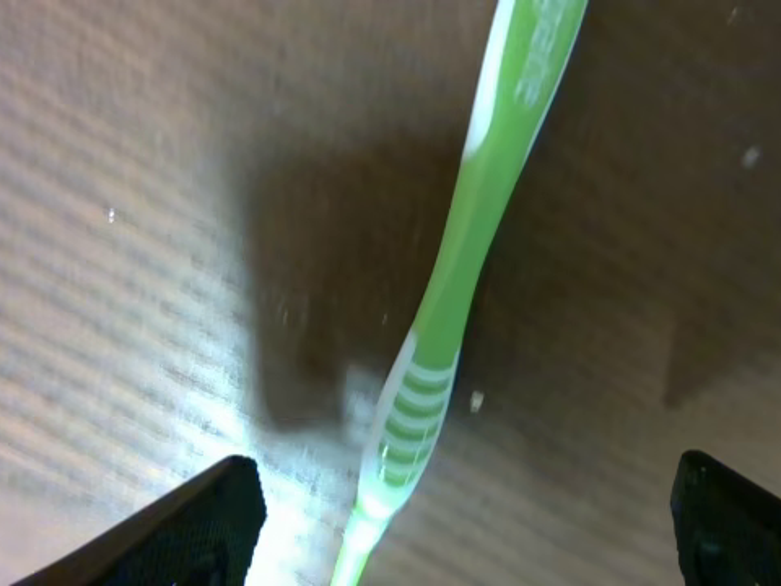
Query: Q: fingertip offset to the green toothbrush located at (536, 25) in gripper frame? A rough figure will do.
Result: You'd move 1 centimeter right, 7 centimeters up and 2 centimeters forward.
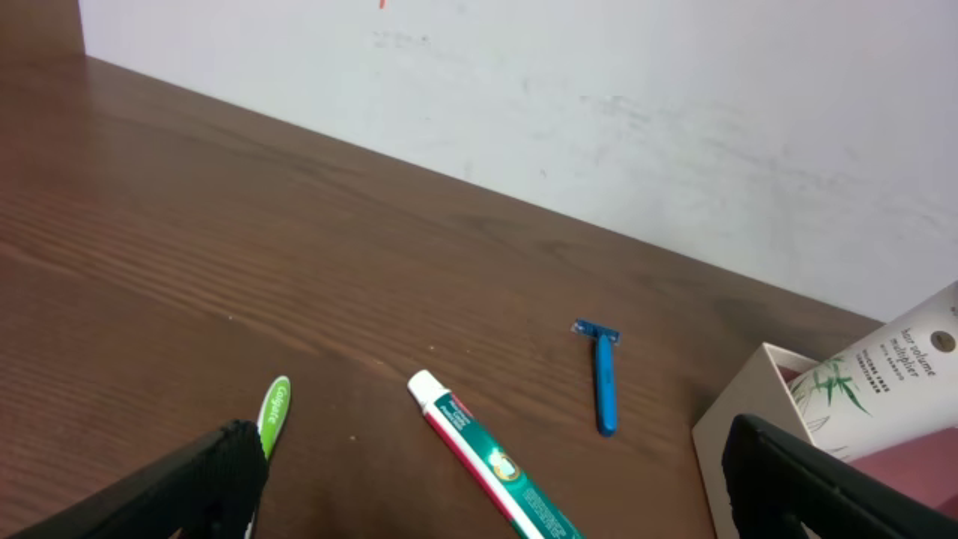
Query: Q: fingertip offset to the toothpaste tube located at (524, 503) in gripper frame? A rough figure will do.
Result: You'd move 2 centimeters right, 15 centimeters down and 10 centimeters forward.
